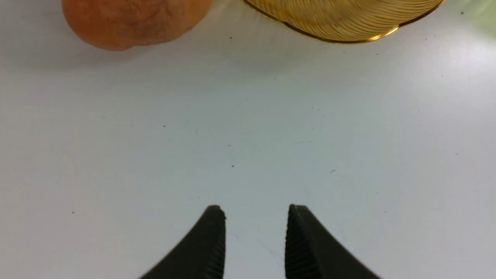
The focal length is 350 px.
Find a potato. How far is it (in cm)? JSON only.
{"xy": [135, 19], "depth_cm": 21.0}
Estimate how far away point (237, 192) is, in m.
0.275
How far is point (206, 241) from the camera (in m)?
0.090
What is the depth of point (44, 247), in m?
0.237
